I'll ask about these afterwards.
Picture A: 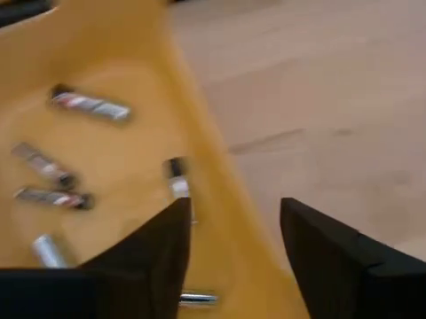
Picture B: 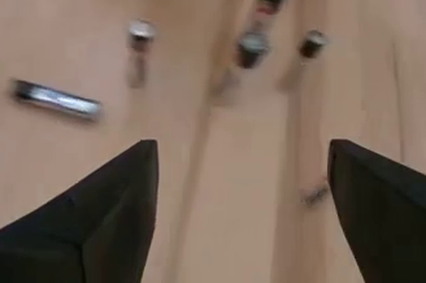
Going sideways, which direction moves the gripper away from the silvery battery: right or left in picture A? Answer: right
